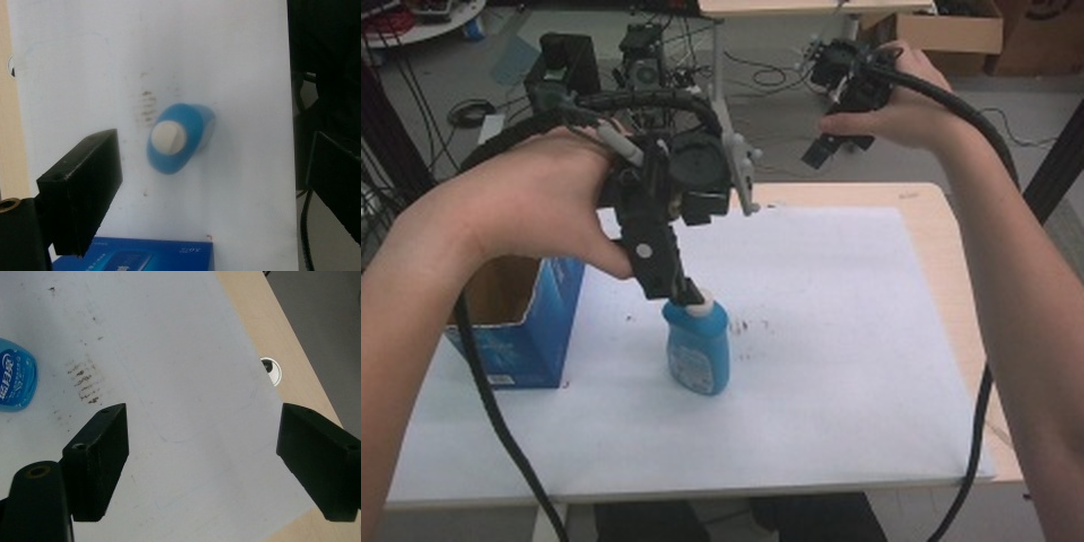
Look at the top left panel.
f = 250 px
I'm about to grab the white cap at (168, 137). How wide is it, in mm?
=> 34
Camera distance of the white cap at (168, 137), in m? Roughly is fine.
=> 0.22
